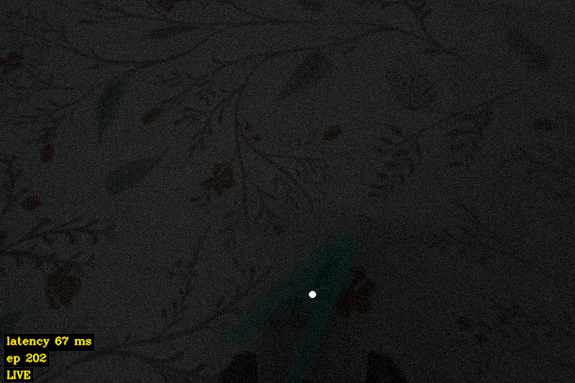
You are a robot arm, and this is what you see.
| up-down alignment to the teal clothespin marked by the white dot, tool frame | 0.7 in up |
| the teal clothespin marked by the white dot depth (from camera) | 3.9 in |
